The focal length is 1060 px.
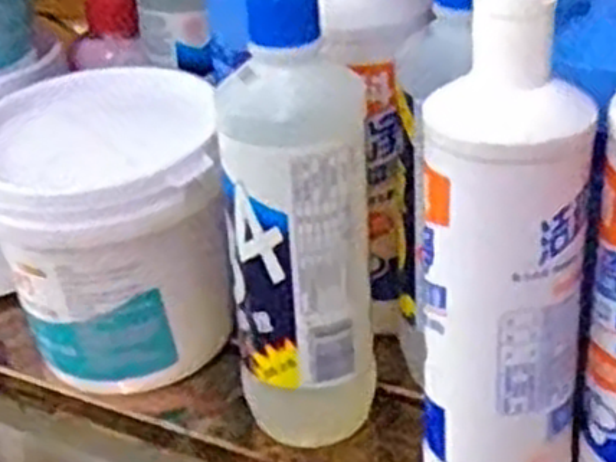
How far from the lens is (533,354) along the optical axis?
399mm

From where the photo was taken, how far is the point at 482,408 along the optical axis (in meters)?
0.420

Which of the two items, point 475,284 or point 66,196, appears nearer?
point 475,284

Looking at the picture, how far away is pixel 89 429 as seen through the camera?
1.805 ft

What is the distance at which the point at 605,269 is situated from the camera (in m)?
0.390

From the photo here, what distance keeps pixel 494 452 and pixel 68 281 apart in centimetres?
20.4

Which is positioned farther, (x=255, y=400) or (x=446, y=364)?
(x=255, y=400)

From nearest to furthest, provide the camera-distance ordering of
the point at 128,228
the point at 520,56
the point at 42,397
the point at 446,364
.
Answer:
the point at 520,56 → the point at 446,364 → the point at 128,228 → the point at 42,397

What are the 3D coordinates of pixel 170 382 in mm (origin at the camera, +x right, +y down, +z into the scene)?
(-69, 76, 529)

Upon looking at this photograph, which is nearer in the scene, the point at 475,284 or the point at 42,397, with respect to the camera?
the point at 475,284

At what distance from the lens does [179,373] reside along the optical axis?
0.530m

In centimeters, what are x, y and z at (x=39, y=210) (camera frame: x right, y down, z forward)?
(-11.7, -0.9, 45.8)

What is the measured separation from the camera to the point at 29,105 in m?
0.540

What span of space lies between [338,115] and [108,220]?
11.4 centimetres

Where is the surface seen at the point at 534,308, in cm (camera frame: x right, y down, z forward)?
(8.3, 2.8, 38.9)

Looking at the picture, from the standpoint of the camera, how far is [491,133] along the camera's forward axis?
14.22 inches

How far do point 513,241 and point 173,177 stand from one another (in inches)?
6.30

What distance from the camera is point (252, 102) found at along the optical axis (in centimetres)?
41.8

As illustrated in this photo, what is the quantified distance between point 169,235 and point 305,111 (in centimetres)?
10.1

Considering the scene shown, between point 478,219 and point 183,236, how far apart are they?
158 millimetres

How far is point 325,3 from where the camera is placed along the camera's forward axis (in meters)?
0.474

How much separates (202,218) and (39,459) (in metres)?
0.656

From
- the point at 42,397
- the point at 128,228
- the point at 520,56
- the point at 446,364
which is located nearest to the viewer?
the point at 520,56
